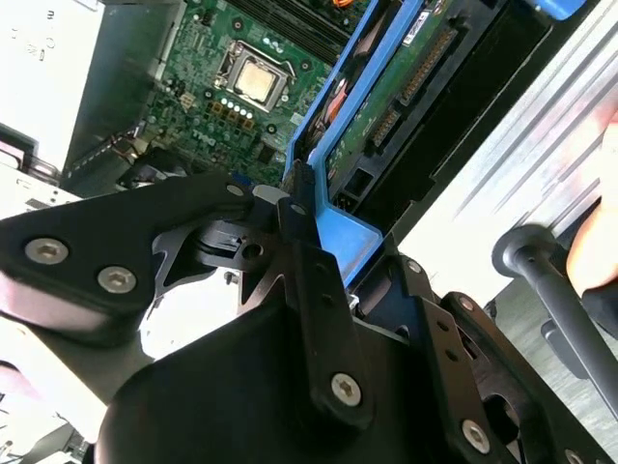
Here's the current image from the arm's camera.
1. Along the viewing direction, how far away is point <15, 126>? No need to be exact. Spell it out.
twenty-eight centimetres
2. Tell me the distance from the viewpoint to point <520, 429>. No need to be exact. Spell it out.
nine centimetres
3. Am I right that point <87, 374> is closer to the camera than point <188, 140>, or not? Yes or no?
yes
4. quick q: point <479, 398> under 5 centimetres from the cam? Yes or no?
no
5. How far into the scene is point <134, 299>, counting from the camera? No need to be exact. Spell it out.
seven centimetres
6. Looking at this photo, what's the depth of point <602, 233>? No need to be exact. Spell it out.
fifty-one centimetres
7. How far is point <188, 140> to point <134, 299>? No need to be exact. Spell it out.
thirty-nine centimetres
